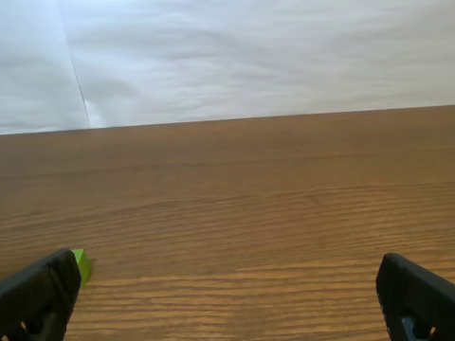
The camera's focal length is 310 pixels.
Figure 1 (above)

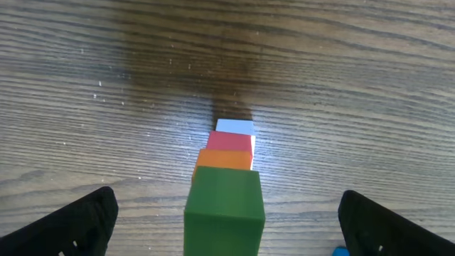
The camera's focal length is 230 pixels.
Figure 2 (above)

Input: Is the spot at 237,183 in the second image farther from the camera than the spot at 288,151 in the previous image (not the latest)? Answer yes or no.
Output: No
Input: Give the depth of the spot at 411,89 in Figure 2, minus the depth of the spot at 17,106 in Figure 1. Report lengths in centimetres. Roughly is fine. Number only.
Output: -43
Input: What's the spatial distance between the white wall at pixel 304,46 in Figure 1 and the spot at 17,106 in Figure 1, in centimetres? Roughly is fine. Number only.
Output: 55
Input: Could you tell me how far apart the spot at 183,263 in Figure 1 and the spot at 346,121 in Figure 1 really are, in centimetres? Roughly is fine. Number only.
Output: 44
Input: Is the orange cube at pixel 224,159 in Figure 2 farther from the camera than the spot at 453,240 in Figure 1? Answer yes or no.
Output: No
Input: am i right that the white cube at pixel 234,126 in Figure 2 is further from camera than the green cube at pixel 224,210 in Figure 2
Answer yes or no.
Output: Yes
